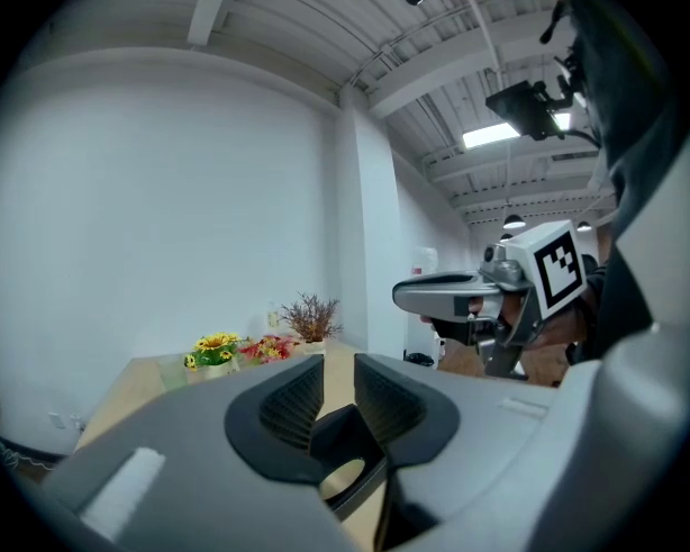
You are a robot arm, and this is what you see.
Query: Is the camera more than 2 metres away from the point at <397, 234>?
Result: No
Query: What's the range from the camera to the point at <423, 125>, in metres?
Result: 1.583 metres
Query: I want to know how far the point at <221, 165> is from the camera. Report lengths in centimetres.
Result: 68.3 centimetres
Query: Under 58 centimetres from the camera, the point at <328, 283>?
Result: No
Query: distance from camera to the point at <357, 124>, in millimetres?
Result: 1100 millimetres
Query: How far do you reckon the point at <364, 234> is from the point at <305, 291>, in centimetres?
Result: 53.1 centimetres
